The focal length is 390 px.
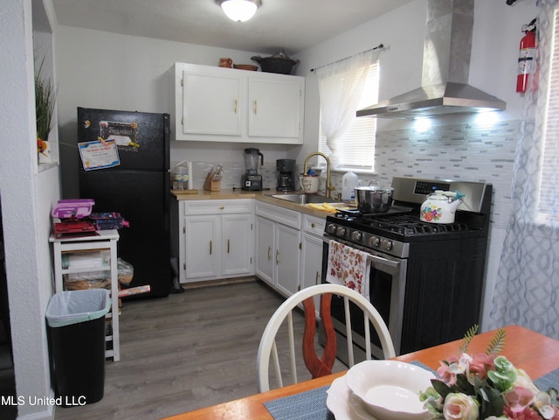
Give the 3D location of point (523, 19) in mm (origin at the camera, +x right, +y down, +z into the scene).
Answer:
(1263, -983, 2023)

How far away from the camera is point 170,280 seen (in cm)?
353

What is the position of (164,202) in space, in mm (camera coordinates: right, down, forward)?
(-977, -63, 3326)

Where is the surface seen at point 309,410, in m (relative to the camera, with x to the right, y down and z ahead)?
(0.06, 0.43, 0.83)

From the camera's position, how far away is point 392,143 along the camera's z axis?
2.93 meters

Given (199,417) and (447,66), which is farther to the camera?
(447,66)

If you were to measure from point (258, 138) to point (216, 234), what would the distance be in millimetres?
1049

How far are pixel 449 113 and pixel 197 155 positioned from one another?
2511 millimetres

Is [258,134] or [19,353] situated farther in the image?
[258,134]

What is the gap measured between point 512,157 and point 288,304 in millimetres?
1668

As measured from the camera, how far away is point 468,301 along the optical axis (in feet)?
7.16

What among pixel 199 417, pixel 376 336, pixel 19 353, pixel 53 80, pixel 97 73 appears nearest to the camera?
pixel 199 417

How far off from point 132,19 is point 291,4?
138 cm

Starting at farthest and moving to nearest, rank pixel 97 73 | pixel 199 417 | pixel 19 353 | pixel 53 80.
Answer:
pixel 97 73 > pixel 53 80 > pixel 19 353 > pixel 199 417

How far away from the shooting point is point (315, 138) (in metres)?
3.93

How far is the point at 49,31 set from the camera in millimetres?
2783

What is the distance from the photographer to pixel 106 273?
238 centimetres

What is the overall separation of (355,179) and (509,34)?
144cm

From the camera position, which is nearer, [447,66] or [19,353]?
[19,353]

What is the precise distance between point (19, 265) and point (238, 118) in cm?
250

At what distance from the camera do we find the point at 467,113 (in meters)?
2.34

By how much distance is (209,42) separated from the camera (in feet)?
12.6

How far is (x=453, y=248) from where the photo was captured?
2.08m
